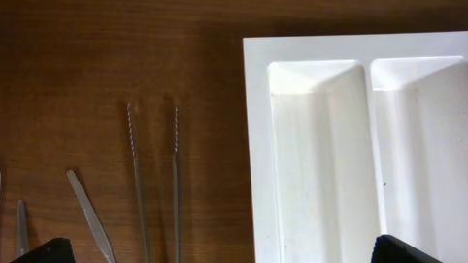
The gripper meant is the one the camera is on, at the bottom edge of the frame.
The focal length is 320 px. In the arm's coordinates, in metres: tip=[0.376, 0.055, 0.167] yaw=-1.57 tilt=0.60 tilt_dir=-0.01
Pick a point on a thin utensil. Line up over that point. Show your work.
Thin utensil: at (132, 132)
Where the gripper would land: (223, 211)
Error right in the image: about -0.079 m
Error up in the image: about 0.067 m
Image right, in the arm's axes = (cos(yaw), sin(yaw)) = (cos(-1.57), sin(-1.57)) = (0.001, -1.000)
Image up, in the arm's axes = (-sin(yaw), cos(yaw)) = (1.000, 0.001)
Move = error right * image right + error up * image up = -0.079 * (0.001, -1.000) + 0.067 * (1.000, 0.001) = (0.067, 0.079) m
Goal = tip + move = (0.376, 0.055) + (0.067, 0.079) = (0.443, 0.134) m
Distance to move = sqrt(0.067^2 + 0.079^2) = 0.104 m
Lined up before moving (within 0.02 m)? 0.104 >= 0.02, so no
